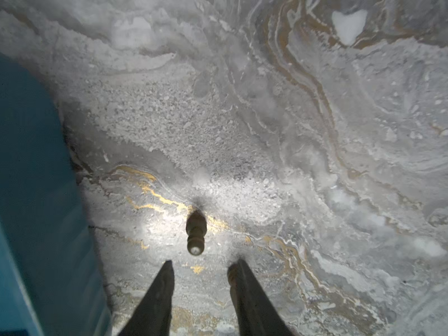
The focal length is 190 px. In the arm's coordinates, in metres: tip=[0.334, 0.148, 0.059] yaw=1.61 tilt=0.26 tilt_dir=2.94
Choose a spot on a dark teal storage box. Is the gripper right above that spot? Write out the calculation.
Dark teal storage box: pixel (23, 278)
Going straight down, the gripper lands at: (205, 238)
Gap right in the picture: about -0.072 m
Gap up in the picture: about 0.014 m, ignoring height (the point only appears below the landing spot because of the viewpoint)
Picture right, in the arm's axes = (cos(yaw), sin(yaw)) = (cos(1.61), sin(1.61)) = (-0.039, 0.999)
Picture up, in the arm's axes = (-sin(yaw), cos(yaw)) = (-0.999, -0.039)
Move = gap right * picture right + gap up * picture up = -0.072 * (-0.039, 0.999) + 0.014 * (-0.999, -0.039) = (-0.011, -0.072) m
New position = tip + move = (0.334, 0.148) + (-0.011, -0.072) = (0.323, 0.076) m
Length of the move = sqrt((-0.011)^2 + (-0.072)^2) = 0.073 m
Lined up (within 0.02 m)? 0.073 >= 0.02, so no
